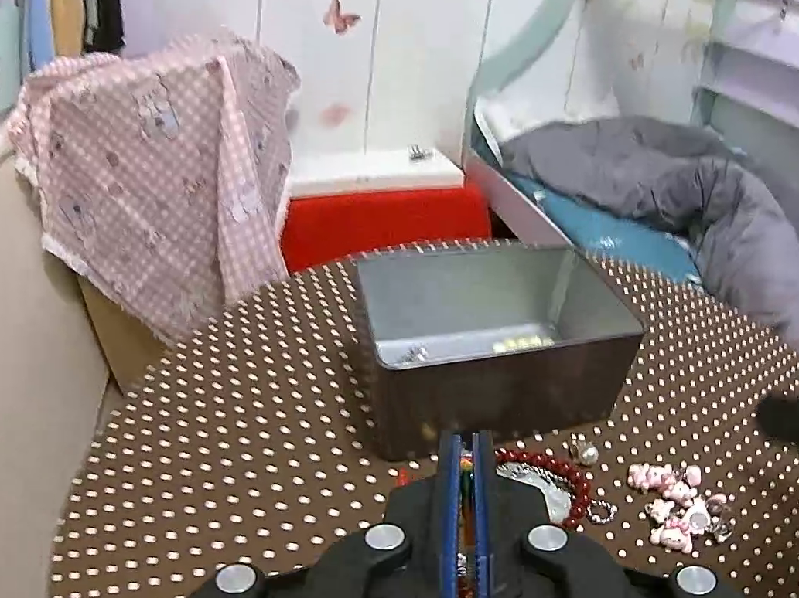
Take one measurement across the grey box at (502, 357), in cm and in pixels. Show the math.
Actual span ≈ 11.4 cm
Edges: (480, 249), (519, 435)
Span in pixels = √((519 - 480)² + (435 - 249)²) = 190 px
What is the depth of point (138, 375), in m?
1.020
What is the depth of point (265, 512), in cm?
20.2
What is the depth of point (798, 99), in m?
1.388
